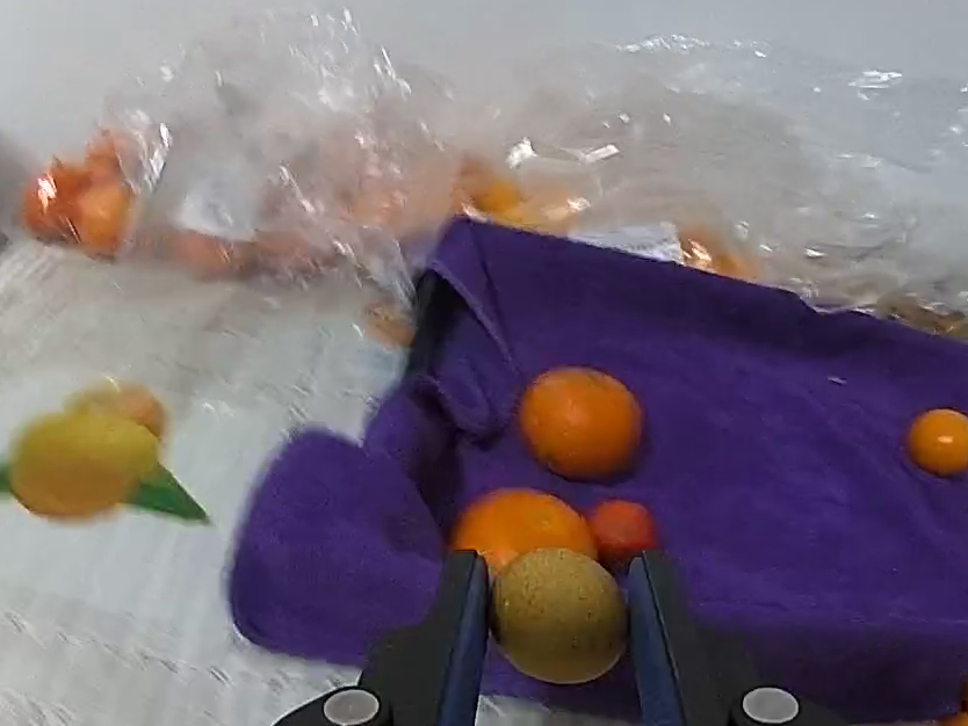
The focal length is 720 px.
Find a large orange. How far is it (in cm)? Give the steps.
Pixel: (506, 524)
Opposite edges: (452, 540), (581, 517)
Apparent size = √((581 - 452)² + (540 - 517)²) = 131 px
Real size ≈ 3.5 cm
Distance from the camera = focal length · real size / apparent size = 720 · 3.5 / 131 = 19.2 cm
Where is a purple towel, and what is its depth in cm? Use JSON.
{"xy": [809, 539], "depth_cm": 24.6}
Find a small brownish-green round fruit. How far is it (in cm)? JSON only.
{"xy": [557, 608], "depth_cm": 11.2}
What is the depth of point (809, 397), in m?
0.327
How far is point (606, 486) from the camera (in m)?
0.243
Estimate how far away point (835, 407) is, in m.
0.326
